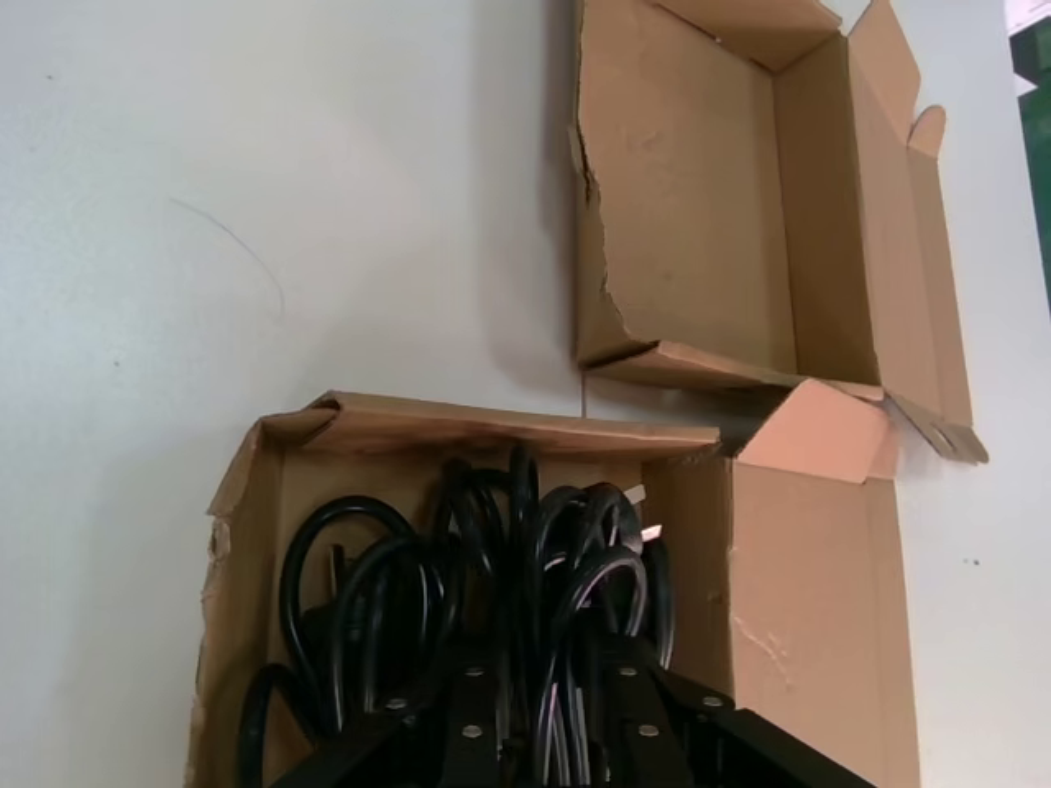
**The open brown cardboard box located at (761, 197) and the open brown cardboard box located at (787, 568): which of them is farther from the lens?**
The open brown cardboard box located at (761, 197).

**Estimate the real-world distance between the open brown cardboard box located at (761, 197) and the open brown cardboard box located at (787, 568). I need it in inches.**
Roughly 9.1 in.

